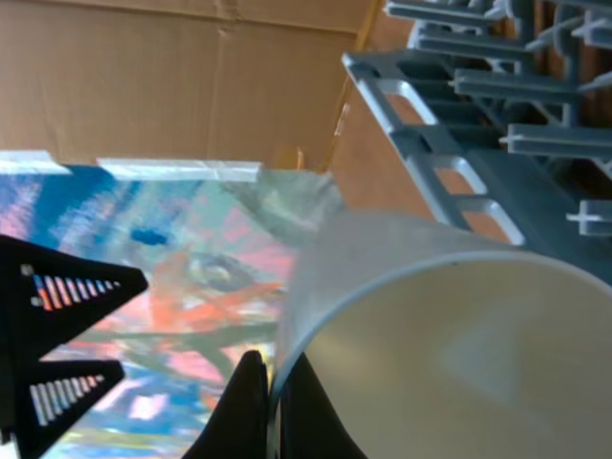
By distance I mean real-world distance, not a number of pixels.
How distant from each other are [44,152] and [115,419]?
82.8 cm

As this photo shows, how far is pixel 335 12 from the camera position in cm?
52.8

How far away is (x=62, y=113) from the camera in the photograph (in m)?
0.527

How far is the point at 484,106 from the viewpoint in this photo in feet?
1.114

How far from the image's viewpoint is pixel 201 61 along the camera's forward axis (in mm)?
527

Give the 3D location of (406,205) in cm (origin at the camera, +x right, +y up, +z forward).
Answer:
(10.3, 2.5, 46.8)

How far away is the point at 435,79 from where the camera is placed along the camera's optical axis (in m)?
0.370

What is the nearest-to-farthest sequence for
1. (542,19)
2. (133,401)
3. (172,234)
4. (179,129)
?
(542,19) < (179,129) < (172,234) < (133,401)

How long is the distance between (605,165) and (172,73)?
0.457 m

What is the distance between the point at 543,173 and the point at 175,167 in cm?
48.3

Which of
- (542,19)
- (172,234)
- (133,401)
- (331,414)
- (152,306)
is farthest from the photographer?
(133,401)

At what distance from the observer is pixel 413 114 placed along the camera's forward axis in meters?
0.352

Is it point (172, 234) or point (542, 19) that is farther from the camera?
point (172, 234)

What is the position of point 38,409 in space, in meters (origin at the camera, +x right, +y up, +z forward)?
(-0.167, -0.113, 0.259)

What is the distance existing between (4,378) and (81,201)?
0.509 meters

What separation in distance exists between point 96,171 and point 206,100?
19.1cm

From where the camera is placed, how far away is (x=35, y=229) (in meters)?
0.644

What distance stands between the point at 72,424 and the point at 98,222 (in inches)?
18.06

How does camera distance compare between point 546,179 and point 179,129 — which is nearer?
point 546,179

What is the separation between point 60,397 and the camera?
269 millimetres

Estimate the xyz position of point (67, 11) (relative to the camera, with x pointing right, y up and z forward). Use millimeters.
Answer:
(-260, 237, 450)

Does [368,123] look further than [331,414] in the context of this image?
Yes

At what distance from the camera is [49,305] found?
0.679 ft
